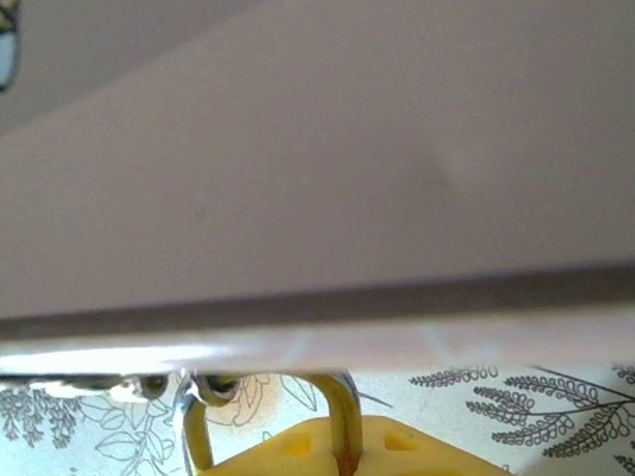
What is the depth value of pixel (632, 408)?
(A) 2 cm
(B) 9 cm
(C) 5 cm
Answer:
(B) 9 cm
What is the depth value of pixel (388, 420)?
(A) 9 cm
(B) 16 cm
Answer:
(A) 9 cm
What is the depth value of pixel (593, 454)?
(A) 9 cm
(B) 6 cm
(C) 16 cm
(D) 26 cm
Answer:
(A) 9 cm
